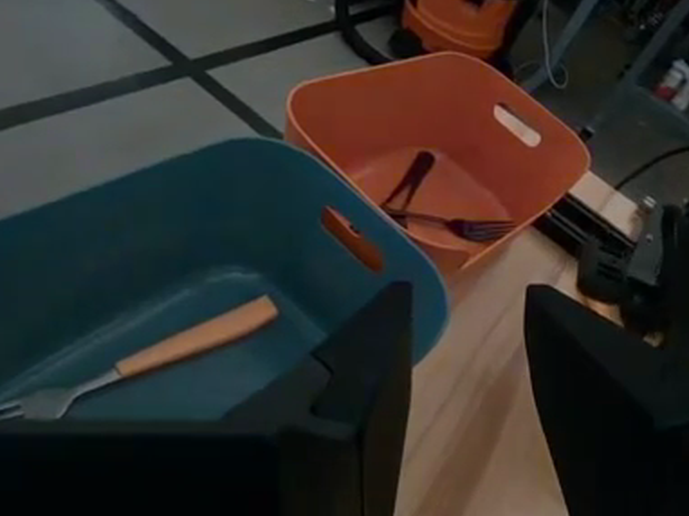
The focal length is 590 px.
Operator: is the gripper right of the handle at pixel column 224, row 329
1: Yes 2: No
Robot: 1: Yes
Operator: Find: distance between gripper tips and the blue bin at pixel column 2, row 314.
1: 3.209 m 2: 1.459 m 3: 0.302 m 4: 0.664 m
Robot: 3: 0.302 m
Operator: How far vertically does the handle at pixel column 224, row 329 sit from the gripper's forward line, in the gripper's own frame?
1: 0.153 m down 2: 0.153 m up
Robot: 1: 0.153 m down
Operator: What is the forward (approach-axis) distance from the jaw tips to the handle at pixel column 224, row 329?
1: 0.250 m 2: 0.145 m 3: 0.084 m
Robot: 1: 0.250 m
